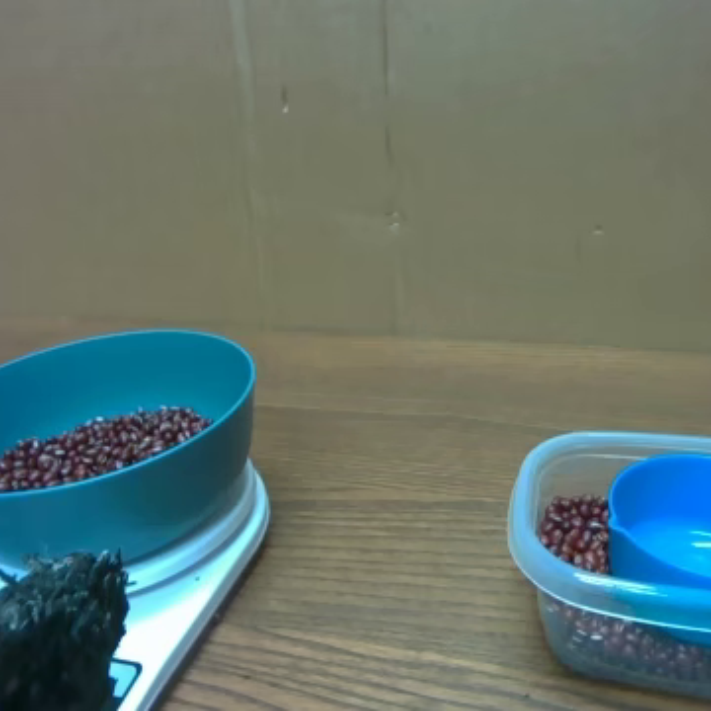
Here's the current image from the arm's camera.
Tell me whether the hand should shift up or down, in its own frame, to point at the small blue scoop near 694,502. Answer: The gripper should go down.
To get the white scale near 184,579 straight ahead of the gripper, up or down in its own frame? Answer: Shift down.
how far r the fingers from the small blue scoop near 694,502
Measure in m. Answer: I estimate 0.255 metres.
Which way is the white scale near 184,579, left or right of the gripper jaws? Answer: Left, that's it.
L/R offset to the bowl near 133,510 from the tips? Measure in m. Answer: 0.138 metres to the left, more or less.
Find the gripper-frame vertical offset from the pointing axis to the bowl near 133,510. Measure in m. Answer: Shift 0.110 metres down.
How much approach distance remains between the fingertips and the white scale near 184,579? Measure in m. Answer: Still 0.171 metres.
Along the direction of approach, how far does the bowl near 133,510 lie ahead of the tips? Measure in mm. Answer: That'd be 155 millimetres.
